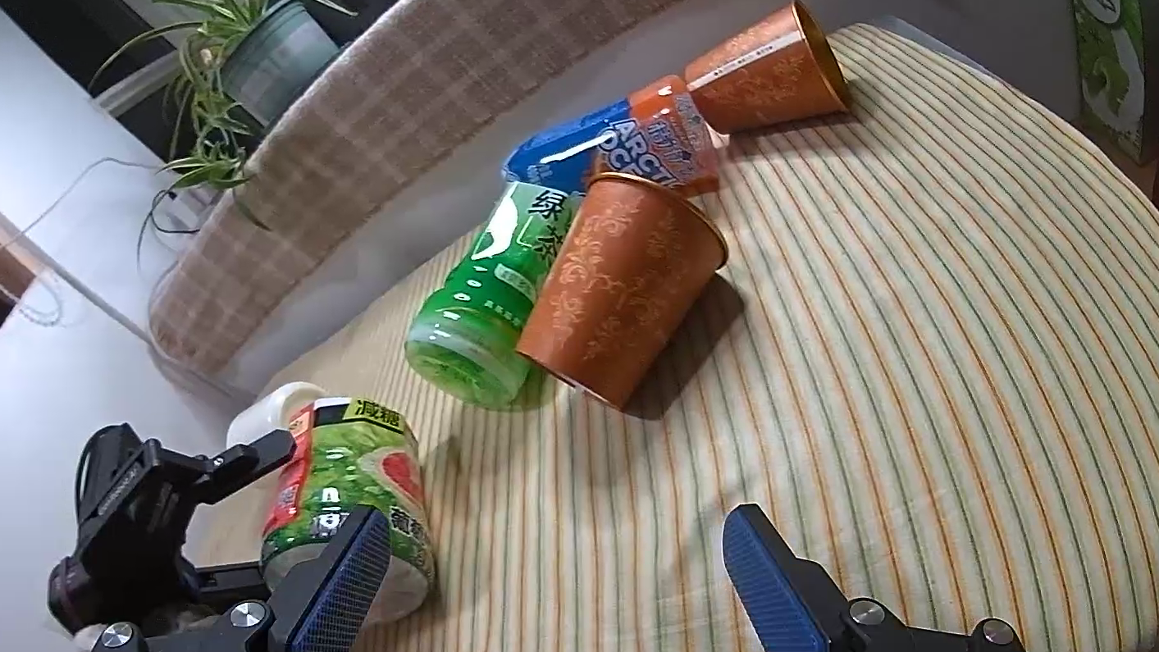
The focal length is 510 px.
* **closest to lens, the potted spider plant or the orange paper cup seen at (641,253):** orange paper cup
* **gripper opening for the orange paper cup seen at (641,253) (inches):** 2.2
* **direct distance the orange paper cup seen at (641,253)–the potted spider plant seen at (253,49) (inches):** 20.3
